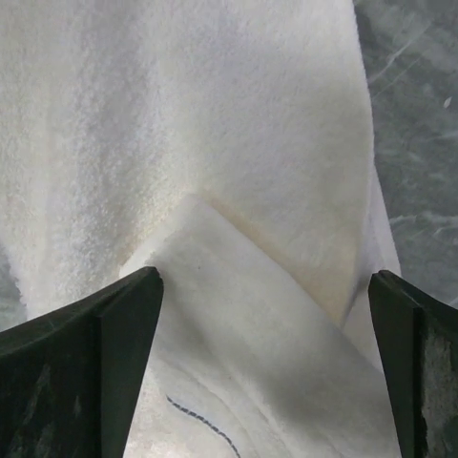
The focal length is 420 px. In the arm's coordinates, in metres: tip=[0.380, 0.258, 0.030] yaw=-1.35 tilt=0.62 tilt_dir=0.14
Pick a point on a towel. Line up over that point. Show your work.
Towel: pixel (119, 105)
Where the gripper would land: (264, 268)
Offset right in the picture ≈ -0.051 m
Offset up in the picture ≈ 0.061 m
Picture right, in the arm's axes = (cos(yaw), sin(yaw)) = (cos(-1.35), sin(-1.35)) = (0.219, -0.976)
Picture up, in the arm's axes = (-sin(yaw), cos(yaw)) = (0.976, 0.219)
Move = offset right × picture right + offset up × picture up = -0.051 × (0.219, -0.976) + 0.061 × (0.976, 0.219) = (0.048, 0.063) m
Target = tip + move = (0.380, 0.258) + (0.048, 0.063) = (0.428, 0.321) m
Length of the move = √(0.048² + 0.063²) = 0.079 m
Lined up to begin with (within 0.02 m)? 0.079 ≥ 0.02, so no
